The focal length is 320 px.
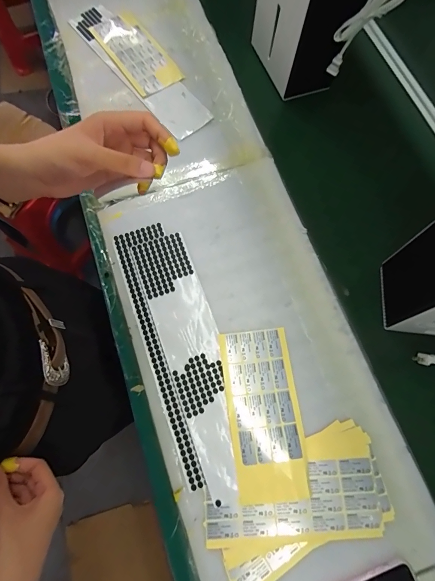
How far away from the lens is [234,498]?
526 mm

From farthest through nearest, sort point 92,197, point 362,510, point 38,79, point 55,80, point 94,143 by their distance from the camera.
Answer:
point 38,79 > point 55,80 > point 92,197 > point 362,510 > point 94,143

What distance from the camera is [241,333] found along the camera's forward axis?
61.0 centimetres

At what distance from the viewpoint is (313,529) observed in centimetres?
51.8

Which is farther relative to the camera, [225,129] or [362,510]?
[225,129]

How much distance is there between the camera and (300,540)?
0.52 meters

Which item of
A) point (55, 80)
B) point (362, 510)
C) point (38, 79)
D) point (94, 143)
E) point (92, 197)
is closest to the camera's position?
point (94, 143)

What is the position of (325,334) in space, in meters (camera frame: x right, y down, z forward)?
(0.204, 0.084, 0.609)

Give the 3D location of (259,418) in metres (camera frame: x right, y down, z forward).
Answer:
(0.072, 0.222, 0.560)

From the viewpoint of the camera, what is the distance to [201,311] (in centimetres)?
62.6

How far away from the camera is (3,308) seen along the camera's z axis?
1.273ft

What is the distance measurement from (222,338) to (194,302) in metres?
0.09

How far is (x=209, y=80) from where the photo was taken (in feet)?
2.56

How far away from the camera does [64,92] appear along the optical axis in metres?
0.80

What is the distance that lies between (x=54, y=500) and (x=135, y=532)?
1.02 meters

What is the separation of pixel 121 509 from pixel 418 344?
3.704 ft

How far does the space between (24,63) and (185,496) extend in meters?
2.19

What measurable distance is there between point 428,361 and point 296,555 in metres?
0.40

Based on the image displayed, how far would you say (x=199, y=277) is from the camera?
64.6cm

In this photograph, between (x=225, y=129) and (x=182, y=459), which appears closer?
(x=182, y=459)

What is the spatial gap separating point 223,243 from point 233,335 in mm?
193

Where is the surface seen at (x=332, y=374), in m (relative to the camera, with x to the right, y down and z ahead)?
(0.207, 0.151, 0.583)

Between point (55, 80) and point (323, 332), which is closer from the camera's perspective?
point (323, 332)
